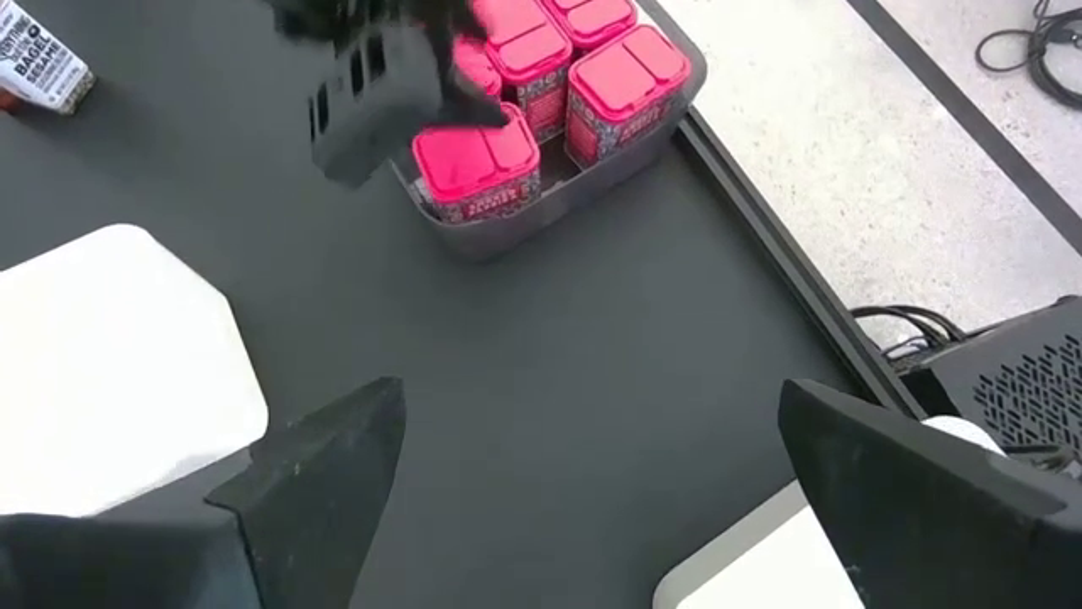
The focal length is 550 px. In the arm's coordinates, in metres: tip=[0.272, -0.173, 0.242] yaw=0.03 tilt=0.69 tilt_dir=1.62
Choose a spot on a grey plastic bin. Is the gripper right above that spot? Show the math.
Grey plastic bin: at (651, 149)
Where the gripper would land: (569, 464)
Gap right in the image: about 0.059 m
Gap up in the image: about 0.207 m
Image right, in the arm's axes = (cos(yaw), sin(yaw)) = (cos(0.03), sin(0.03)) = (1.000, 0.030)
Image up, in the arm's axes = (-sin(yaw), cos(yaw)) = (-0.030, 1.000)
Move = gap right * image right + gap up * image up = 0.059 * (1.000, 0.030) + 0.207 * (-0.030, 1.000) = (0.053, 0.209) m
New position = tip + move = (0.272, -0.173) + (0.053, 0.209) = (0.325, 0.036) m
Length of the move = sqrt(0.053^2 + 0.209^2) = 0.216 m
Lined up (within 0.02 m)? 0.216 >= 0.02, so no
